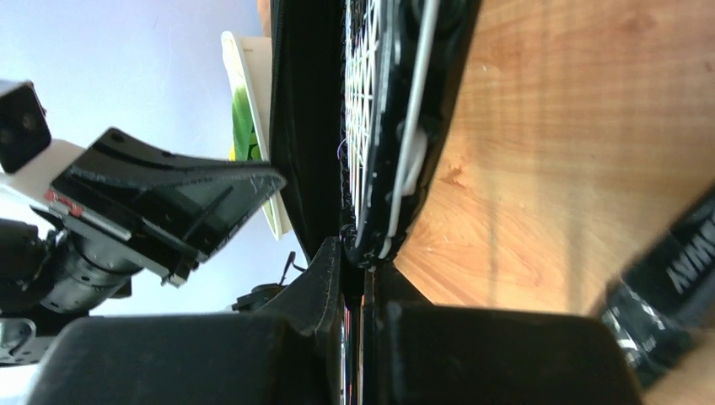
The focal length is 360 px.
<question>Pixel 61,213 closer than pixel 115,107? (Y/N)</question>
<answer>Y</answer>
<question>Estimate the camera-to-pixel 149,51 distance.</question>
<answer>Around 27.0 inches.</answer>
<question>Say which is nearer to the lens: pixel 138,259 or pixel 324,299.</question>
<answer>The closer one is pixel 324,299.</answer>
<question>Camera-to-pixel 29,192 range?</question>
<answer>The depth is 7.9 inches.</answer>
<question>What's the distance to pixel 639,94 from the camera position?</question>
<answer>I'd estimate 4.0 inches.</answer>
